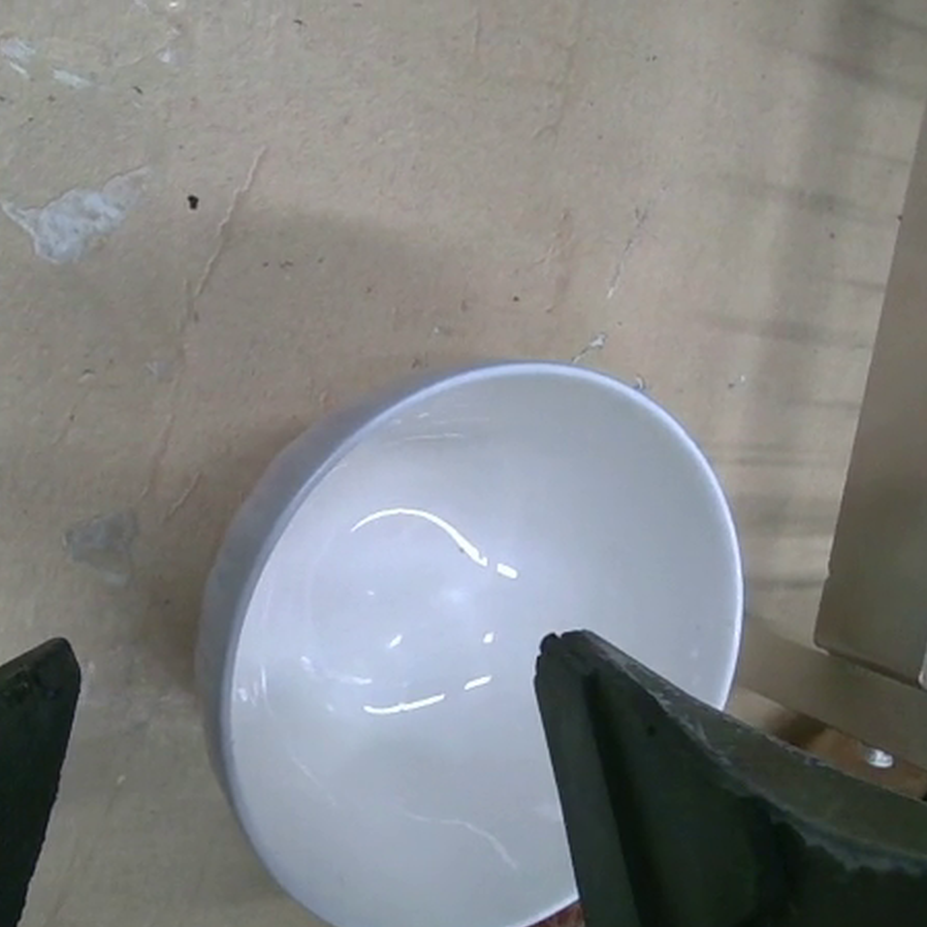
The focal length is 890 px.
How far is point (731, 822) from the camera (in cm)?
8.1
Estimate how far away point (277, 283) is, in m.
0.203
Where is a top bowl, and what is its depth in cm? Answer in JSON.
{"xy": [488, 513], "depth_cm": 22.2}
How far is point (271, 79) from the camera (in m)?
0.193
